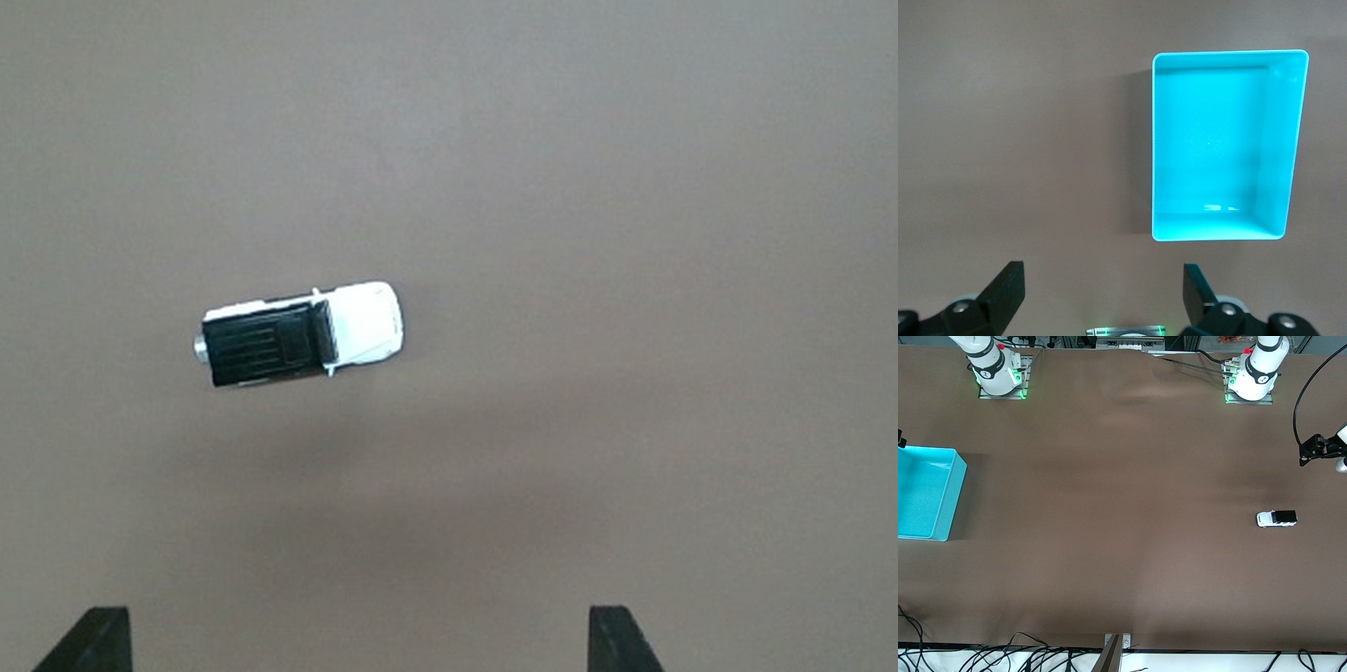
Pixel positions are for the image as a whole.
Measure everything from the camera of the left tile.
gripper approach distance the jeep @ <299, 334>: 32.7 centimeters
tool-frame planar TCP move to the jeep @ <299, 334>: 6.0 centimeters left; 2.9 centimeters up
